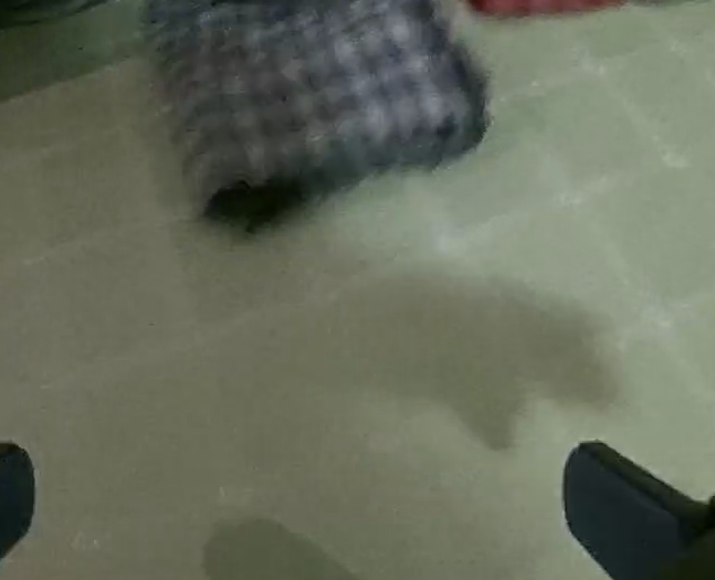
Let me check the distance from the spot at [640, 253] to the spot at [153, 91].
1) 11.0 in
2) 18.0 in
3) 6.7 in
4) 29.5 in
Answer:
3
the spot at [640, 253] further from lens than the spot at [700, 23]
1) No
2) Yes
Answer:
1
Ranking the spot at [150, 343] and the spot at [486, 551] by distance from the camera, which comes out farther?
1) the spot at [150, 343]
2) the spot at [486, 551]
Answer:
1
